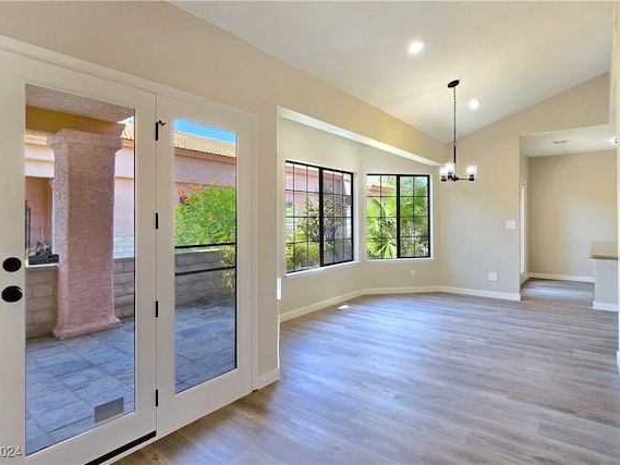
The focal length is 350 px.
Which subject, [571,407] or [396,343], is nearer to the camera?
[571,407]

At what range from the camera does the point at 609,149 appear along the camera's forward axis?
24.7 feet

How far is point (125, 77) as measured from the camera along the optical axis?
2100mm

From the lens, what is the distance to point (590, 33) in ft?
13.6

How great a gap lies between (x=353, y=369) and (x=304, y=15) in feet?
9.92

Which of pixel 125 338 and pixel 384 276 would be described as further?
pixel 384 276

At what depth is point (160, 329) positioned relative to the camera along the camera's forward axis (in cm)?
230

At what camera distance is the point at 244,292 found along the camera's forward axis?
2.84 metres

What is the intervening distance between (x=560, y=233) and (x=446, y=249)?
3.40 m

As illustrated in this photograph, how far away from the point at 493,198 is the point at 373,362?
14.3ft

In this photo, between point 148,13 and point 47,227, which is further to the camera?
point 148,13

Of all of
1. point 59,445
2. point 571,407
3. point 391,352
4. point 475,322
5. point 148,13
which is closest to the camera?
point 59,445

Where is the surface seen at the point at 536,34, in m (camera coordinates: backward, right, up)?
(-3.96, 2.52, 2.21)

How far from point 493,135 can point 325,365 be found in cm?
525

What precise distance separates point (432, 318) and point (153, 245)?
4026 millimetres

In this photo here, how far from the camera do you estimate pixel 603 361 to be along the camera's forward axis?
11.4 feet

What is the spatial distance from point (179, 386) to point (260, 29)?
2.69 m

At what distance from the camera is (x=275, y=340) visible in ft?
10.2

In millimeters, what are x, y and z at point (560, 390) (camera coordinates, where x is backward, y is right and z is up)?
(-2881, 2030, -1279)

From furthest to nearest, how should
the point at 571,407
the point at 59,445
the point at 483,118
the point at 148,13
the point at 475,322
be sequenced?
the point at 483,118
the point at 475,322
the point at 571,407
the point at 148,13
the point at 59,445

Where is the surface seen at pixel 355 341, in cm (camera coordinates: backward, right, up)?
(-406, 52, -125)

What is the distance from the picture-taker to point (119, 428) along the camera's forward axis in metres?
2.08

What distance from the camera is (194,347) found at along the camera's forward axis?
2.56 m
